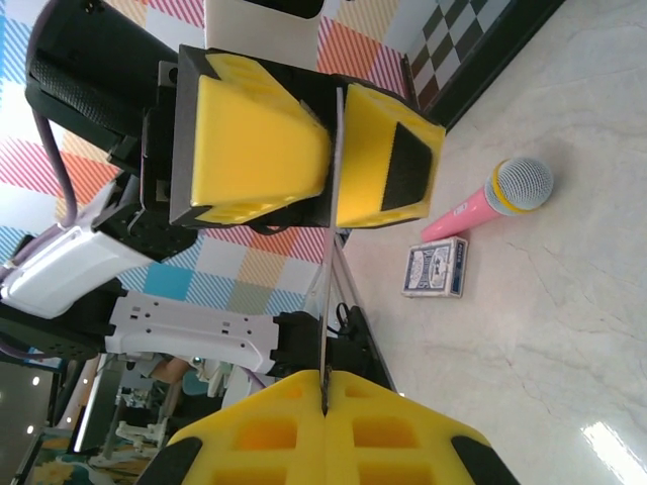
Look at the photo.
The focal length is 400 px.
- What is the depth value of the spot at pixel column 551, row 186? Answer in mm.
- 344mm
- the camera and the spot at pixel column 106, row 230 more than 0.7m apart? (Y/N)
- N
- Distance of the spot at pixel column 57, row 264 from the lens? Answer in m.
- 0.328m
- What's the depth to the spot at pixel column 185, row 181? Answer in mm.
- 109mm
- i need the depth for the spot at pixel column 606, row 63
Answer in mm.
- 336mm
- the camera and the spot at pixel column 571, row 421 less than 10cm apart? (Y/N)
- N
